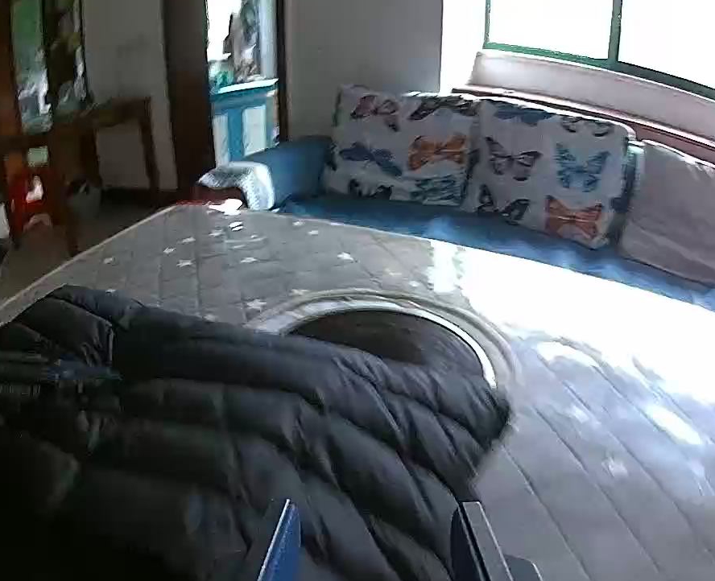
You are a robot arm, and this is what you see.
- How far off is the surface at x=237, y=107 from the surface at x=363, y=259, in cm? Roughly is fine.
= 323
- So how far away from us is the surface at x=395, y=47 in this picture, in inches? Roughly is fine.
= 81
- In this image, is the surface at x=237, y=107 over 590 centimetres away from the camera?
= no
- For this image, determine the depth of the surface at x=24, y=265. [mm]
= 2535
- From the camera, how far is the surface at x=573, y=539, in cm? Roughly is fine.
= 28
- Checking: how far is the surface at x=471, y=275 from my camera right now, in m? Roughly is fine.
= 0.63
